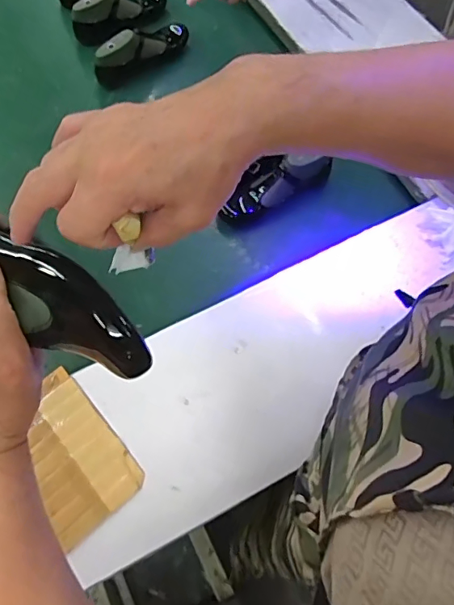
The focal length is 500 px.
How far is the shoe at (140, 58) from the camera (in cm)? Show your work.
Edge pixels: (95, 74), (187, 27)
Real span parallel to the image plane ≈ 20.1 cm
Apparent span = √((187 - 95)² + (74 - 27)²) = 103 px
Distance = focal length · real span / apparent span = 500 · 20.1 / 103 = 97.6 cm
